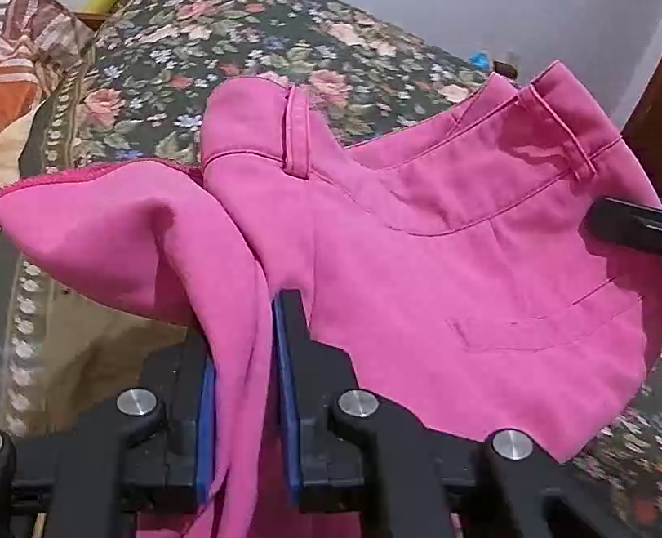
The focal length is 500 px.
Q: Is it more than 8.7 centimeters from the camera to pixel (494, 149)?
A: Yes
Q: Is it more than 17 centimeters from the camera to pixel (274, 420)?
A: No
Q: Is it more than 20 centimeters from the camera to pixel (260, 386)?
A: No
